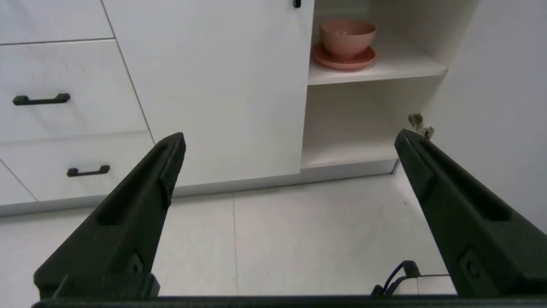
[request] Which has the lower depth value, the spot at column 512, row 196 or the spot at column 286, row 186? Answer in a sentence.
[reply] Of the spot at column 512, row 196 and the spot at column 286, row 186, nearest the camera position is the spot at column 512, row 196.
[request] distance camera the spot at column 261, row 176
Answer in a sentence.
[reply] From where the picture was taken, the spot at column 261, row 176 is about 817 mm away.
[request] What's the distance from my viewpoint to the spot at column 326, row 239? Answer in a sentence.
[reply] From the lens, the spot at column 326, row 239 is about 803 mm away.
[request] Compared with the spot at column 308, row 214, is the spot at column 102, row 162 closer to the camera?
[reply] yes
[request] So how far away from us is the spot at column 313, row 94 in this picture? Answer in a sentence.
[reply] The z-distance from the camera to the spot at column 313, row 94 is 1085 mm.
